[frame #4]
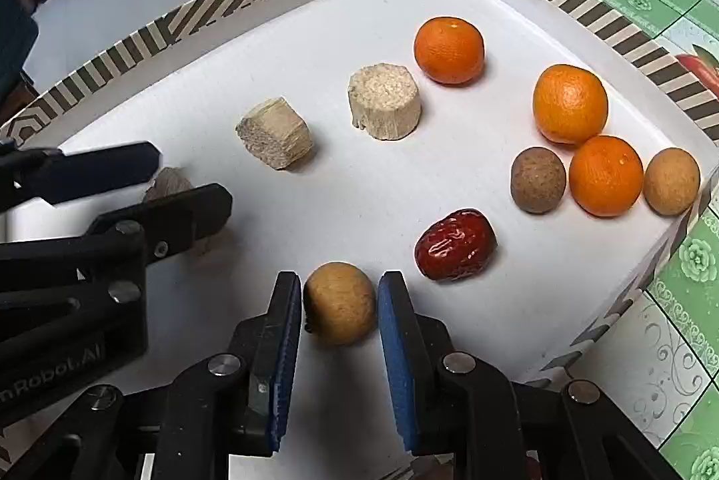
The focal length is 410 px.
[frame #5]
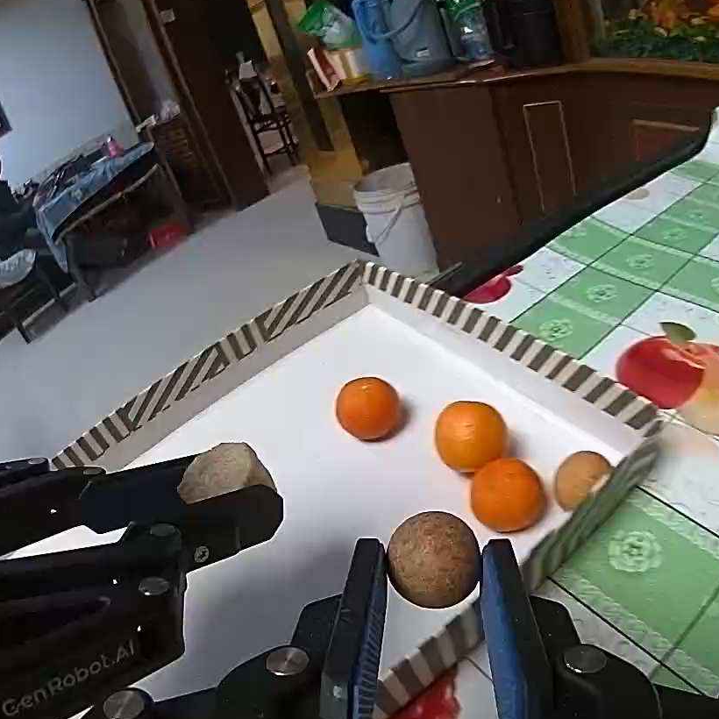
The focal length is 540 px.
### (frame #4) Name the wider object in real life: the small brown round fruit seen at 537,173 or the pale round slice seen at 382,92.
The pale round slice

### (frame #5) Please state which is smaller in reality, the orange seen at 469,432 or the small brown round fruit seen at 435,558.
The small brown round fruit

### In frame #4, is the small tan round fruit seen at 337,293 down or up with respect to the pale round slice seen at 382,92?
Down

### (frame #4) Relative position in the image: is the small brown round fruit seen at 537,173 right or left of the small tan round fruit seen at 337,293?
Right

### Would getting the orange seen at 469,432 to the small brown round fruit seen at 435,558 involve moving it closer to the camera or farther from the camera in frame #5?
Closer

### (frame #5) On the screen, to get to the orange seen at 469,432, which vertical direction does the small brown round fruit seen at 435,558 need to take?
Up

